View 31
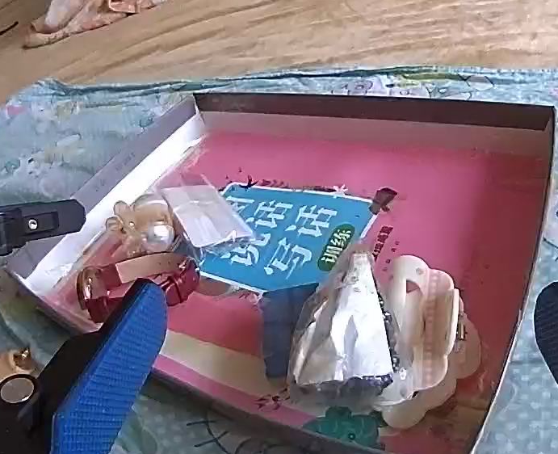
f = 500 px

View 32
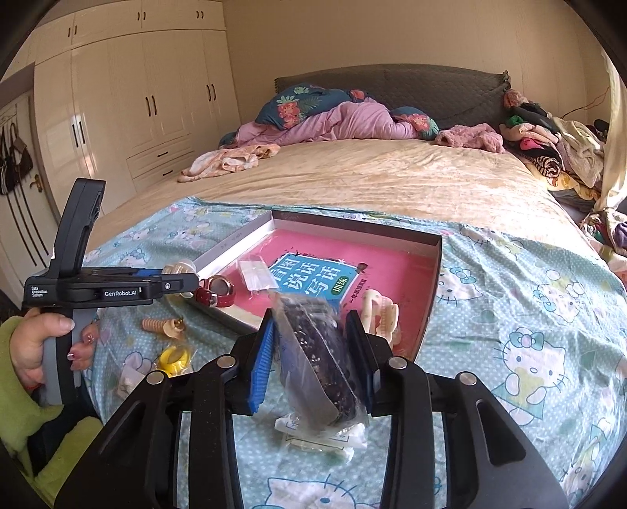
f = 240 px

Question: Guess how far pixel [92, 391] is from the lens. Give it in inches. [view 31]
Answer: Roughly 3.4 in

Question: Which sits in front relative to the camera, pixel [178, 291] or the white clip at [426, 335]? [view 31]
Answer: The white clip at [426, 335]

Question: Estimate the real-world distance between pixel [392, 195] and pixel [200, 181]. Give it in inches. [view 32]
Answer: Roughly 33.4 in

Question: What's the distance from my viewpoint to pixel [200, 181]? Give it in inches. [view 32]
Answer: Roughly 38.4 in

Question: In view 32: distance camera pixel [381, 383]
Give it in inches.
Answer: Roughly 2.9 in

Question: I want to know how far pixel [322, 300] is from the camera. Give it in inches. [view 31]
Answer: Roughly 7.8 in

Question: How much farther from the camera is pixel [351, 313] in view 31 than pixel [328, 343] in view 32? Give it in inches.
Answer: 3.1 in

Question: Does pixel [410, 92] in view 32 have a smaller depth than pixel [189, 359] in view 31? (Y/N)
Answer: N

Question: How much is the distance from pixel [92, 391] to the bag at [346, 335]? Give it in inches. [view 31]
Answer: Roughly 4.4 in

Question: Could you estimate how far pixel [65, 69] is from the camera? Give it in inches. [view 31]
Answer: Roughly 31.1 in

